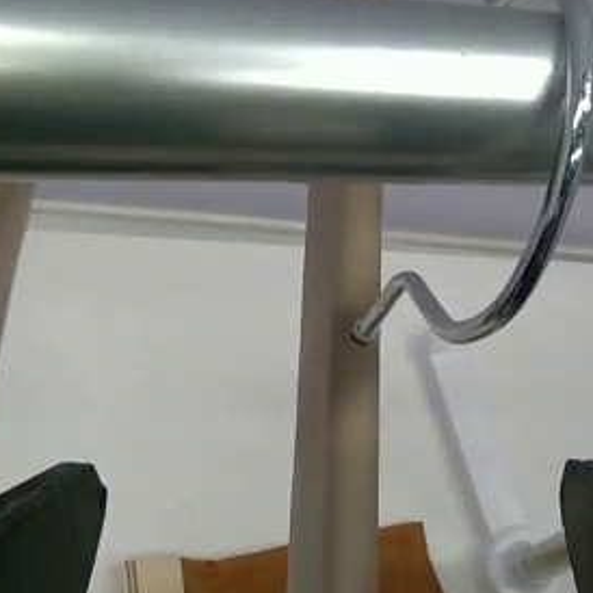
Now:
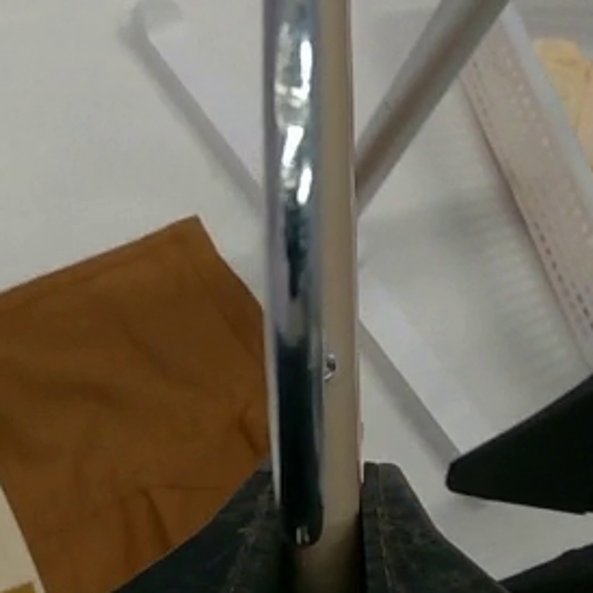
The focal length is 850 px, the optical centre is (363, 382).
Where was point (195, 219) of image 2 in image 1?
[419, 525]
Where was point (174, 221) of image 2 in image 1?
[401, 523]
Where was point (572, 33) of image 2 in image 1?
out of view
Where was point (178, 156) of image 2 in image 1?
[423, 463]
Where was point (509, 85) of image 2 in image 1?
out of view
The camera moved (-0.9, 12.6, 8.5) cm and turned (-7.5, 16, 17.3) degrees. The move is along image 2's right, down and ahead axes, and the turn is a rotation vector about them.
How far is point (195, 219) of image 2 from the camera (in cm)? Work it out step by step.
In image 1: (419, 525)
Lens distortion: small
Without the rotation = (419, 525) rotated by (7.5, -16, -17.3) degrees = (207, 428)
Shift in y = 428 − 219 = 209 px
Pixels from centre = 428 − 382 = 46 px
Depth = (focal length × move down − pixels from centre × move ahead) / shift = (850 × 12.6 − 46 × 8.5) / 209 = (10710 − 391) / 209 = 10319 / 209 = 49.4 cm
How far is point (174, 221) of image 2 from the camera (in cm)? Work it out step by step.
In image 1: (401, 523)
Lens distortion: small
Without the rotation = (401, 523) rotated by (7.5, -16, -17.3) degrees = (189, 431)
Shift in y = 431 − 221 = 210 px
Pixels from centre = 431 − 382 = 49 px
Depth = (focal length × move down − pixels from centre × move ahead) / shift = (850 × 12.6 − 49 × 8.5) / 210 = (10710 − 416.5) / 210 = 10293.5 / 210 = 49.0 cm
